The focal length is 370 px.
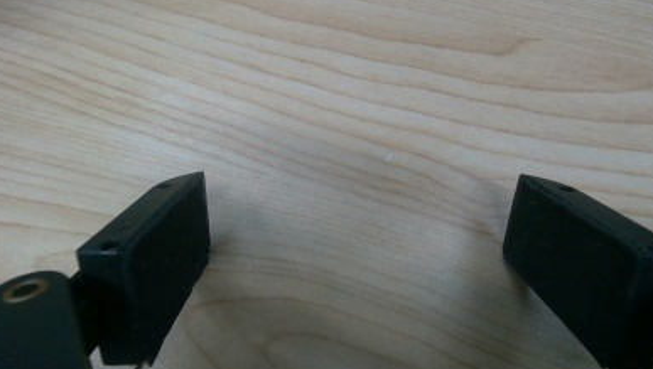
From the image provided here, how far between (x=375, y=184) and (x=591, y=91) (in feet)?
0.284

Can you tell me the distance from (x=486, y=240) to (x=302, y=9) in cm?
11.1

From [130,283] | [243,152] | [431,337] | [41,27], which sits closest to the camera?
[130,283]

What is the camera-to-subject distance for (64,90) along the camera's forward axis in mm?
129

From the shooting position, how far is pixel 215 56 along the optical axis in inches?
5.33

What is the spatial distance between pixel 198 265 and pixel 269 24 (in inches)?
3.85

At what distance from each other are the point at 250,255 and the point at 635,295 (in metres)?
0.085

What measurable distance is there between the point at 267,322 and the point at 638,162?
0.410 ft

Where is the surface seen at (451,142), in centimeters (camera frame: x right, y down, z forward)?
(4.1, -1.4, 12.0)

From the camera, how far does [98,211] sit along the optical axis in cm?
11.0

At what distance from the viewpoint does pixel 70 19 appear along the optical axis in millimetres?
143

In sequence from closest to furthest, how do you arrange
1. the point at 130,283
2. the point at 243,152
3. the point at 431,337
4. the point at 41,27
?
the point at 130,283 < the point at 431,337 < the point at 243,152 < the point at 41,27

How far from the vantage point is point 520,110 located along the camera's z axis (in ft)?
0.413

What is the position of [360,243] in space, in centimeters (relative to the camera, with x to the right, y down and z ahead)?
(1.0, 1.7, 10.6)

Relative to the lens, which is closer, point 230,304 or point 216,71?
point 230,304

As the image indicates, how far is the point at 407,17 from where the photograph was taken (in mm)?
145

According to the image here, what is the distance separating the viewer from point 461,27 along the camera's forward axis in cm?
14.3

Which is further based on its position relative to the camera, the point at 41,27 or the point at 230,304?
the point at 41,27

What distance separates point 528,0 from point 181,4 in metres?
0.143

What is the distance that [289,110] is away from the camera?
0.410ft

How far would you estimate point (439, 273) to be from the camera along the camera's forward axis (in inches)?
4.04

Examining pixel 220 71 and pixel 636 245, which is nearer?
pixel 636 245

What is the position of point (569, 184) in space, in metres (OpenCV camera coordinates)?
(0.075, 0.000, 0.114)
